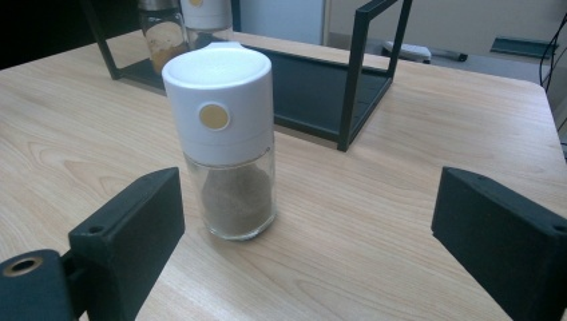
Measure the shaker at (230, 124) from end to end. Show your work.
Physical span ~ 13.9 cm
Opposite edges: (209, 45), (260, 232)
Span in pixels = sqrt((260 - 209)**2 + (232 - 45)**2) = 194 px
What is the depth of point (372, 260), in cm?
22.0
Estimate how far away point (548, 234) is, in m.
0.061
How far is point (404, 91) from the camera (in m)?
0.439
